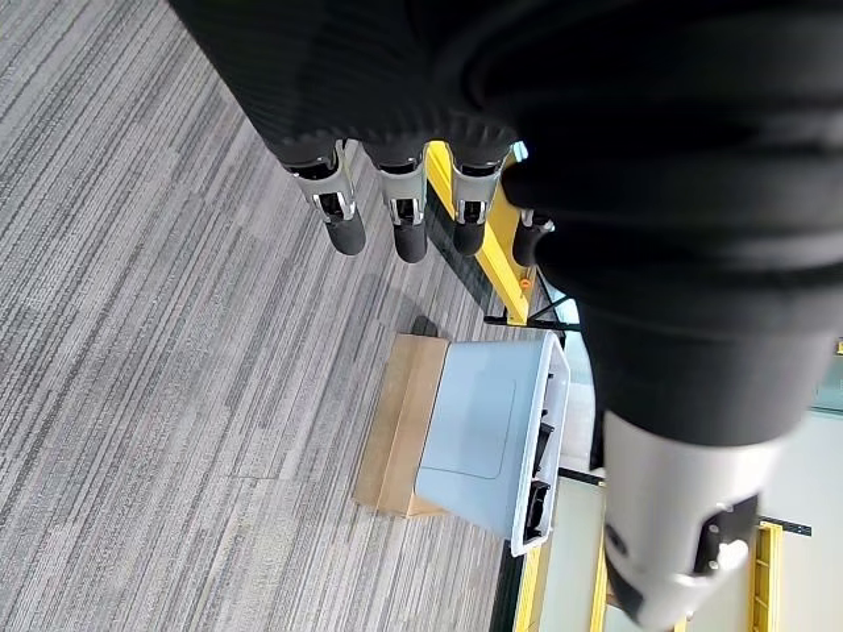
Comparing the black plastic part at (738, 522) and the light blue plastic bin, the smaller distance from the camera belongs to the black plastic part.
